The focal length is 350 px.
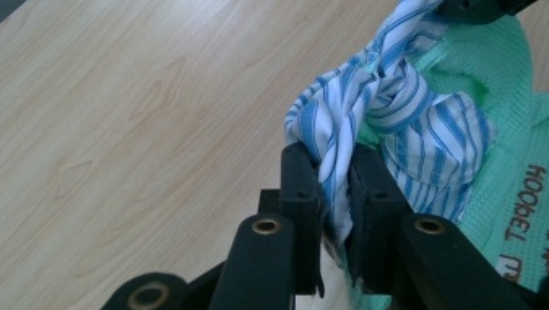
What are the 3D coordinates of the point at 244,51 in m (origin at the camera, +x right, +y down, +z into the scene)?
(-0.022, -0.076, 0.258)

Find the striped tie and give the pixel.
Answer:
[424, 130]

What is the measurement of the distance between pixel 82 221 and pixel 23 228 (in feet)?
0.137

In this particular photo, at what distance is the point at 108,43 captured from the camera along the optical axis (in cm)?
28.8

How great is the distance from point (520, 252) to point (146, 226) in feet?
0.667

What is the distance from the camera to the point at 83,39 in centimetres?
29.5

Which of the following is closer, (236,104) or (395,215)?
(395,215)

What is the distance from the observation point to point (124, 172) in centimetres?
23.5

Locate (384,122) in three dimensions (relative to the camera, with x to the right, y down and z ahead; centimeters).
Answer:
(3.5, -1.0, 11.0)

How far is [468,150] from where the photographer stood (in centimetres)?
11.8

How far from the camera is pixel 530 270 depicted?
0.535 ft

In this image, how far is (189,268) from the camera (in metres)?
0.201

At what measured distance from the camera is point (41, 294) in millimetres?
212

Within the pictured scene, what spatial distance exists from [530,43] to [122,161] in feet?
0.906

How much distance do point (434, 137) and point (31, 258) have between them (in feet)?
0.787

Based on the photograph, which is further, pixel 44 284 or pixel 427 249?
pixel 44 284

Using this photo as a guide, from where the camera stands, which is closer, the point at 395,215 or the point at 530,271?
the point at 395,215

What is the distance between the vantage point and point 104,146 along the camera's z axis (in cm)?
24.6
